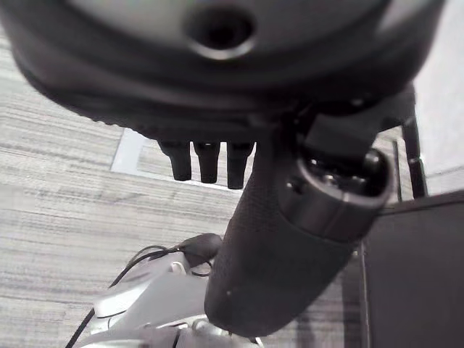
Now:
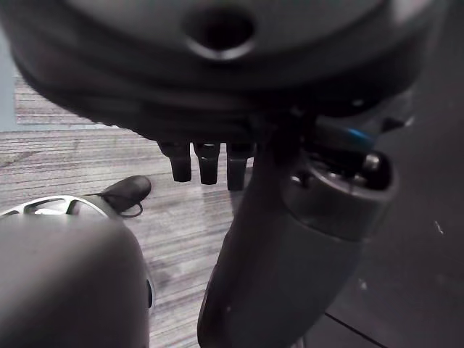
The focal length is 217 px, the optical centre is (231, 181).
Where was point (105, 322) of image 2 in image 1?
out of view
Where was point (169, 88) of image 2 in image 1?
on the gripper
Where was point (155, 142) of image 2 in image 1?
moved
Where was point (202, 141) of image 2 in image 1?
on the gripper
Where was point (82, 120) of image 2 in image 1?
moved
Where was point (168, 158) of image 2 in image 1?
moved
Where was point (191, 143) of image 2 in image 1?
on the gripper
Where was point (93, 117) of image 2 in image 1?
on the gripper
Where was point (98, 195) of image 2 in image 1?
moved
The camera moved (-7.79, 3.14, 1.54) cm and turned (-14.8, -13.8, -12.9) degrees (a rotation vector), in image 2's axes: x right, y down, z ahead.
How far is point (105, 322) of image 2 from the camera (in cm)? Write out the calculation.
Same point in image 1: out of view, so can't triangulate
Estimated depth ≈ 31.3 cm
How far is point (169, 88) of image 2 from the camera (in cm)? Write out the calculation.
Same point in image 1: it moves with the camera, so can't triangulate
Estimated depth ≈ 4.7 cm
